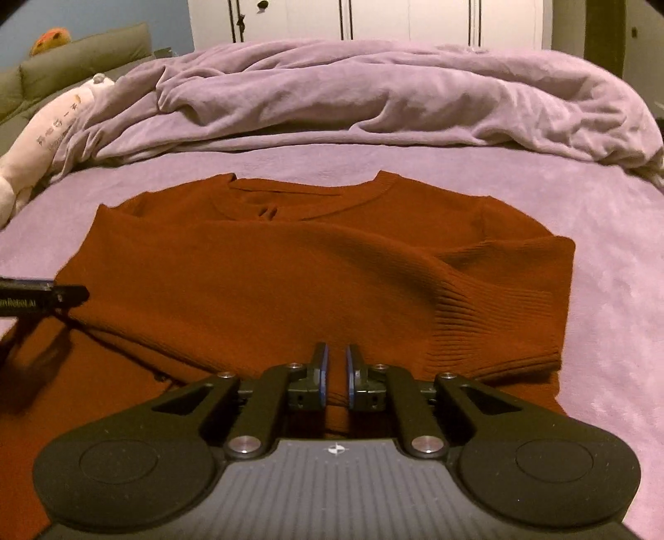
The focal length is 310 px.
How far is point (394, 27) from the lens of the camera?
1.392 m

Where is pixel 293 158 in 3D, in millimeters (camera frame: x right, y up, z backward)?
(-54, 158, -378)

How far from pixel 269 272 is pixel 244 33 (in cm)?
227.0

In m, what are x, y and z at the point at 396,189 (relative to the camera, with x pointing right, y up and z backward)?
(0.056, 0.083, -0.271)

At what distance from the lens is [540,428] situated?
0.175 feet

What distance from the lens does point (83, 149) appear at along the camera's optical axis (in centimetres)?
50.9

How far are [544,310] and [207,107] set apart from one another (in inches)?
21.51

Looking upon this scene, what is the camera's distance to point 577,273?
0.616ft

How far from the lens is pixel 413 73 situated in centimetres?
37.5

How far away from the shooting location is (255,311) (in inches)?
7.03

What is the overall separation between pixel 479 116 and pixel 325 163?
0.803ft

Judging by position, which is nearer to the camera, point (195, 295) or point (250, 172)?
point (195, 295)

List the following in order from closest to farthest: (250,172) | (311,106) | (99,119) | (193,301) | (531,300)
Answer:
(531,300) → (193,301) → (250,172) → (311,106) → (99,119)

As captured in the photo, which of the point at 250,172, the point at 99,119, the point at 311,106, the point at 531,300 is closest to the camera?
the point at 531,300

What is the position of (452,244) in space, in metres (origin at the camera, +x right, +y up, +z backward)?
(0.085, 0.026, -0.212)

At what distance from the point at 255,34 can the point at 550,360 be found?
235.3cm

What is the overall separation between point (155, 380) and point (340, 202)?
0.653 feet

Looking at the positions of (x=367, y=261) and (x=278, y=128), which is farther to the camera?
(x=278, y=128)

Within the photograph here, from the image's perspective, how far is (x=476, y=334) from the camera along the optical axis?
0.497 ft

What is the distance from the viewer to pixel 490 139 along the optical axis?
1.249 feet

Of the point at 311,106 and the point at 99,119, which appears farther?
the point at 99,119

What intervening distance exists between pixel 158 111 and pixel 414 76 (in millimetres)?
548

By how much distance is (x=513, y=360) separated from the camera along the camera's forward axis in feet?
0.404
